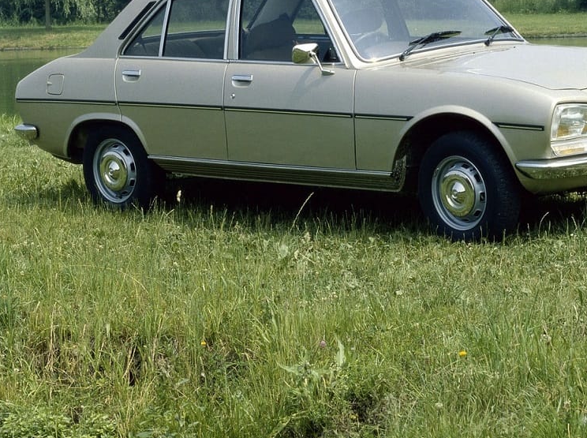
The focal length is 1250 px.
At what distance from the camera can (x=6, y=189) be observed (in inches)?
435

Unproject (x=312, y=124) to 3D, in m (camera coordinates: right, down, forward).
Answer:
(0.13, -0.64, 8.37)

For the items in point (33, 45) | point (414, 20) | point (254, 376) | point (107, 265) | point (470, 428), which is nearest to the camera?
point (470, 428)

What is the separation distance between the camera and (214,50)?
30.0 feet

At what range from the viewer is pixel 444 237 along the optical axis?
7.96 metres

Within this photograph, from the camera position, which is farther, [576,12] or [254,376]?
[576,12]

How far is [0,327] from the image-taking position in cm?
670

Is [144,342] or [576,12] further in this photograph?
[576,12]

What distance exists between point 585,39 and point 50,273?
3881cm

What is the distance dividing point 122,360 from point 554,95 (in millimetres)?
3051

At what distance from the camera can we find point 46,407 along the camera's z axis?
583 centimetres

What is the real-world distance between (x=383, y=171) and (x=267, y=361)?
2.92m

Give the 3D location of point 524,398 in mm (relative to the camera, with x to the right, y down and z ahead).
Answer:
(868, 676, 4683)

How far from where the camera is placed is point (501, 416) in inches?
181

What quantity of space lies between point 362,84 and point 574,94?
1.43 m

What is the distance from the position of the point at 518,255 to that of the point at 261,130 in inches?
87.8

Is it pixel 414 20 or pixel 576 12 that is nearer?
pixel 414 20

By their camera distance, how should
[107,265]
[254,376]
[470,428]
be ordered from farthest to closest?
[107,265] > [254,376] > [470,428]

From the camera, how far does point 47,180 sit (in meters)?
11.4

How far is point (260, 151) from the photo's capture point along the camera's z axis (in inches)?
344

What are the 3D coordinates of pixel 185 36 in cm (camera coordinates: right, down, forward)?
(-80, -136, 935)

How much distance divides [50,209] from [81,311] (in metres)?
3.24

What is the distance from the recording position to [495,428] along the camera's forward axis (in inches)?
173
